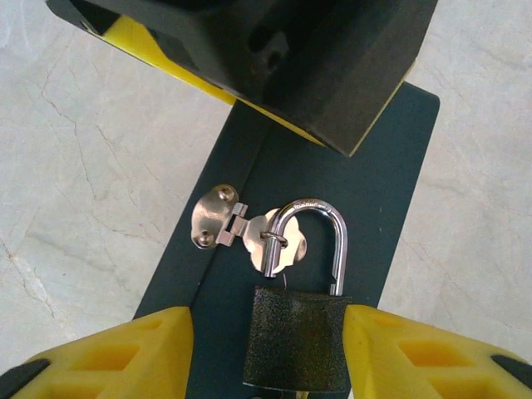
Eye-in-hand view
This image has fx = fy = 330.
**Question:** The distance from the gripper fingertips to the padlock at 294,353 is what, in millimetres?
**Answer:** 20mm

